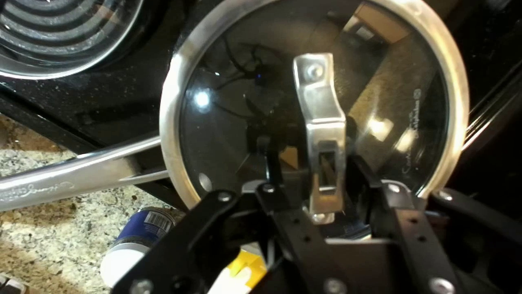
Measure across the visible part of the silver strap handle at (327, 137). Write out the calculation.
True size ≈ 1.9 cm
Edge pixels: (306, 140), (345, 135)
Size in pixels = √((345 − 306)² + (140 − 135)²) = 39 px
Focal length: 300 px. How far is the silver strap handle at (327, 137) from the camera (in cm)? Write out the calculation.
Distance from the camera = focal length × true size / size in pixels = 300 × 1.9 / 39 = 14.6 cm
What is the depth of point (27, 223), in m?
0.406
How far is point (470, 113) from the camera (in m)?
0.318
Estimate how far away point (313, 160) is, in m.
0.148
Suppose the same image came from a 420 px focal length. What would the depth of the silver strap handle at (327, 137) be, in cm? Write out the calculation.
Distance from the camera = focal length × true size / size in pixels = 420 × 1.9 / 39 = 20.5 cm
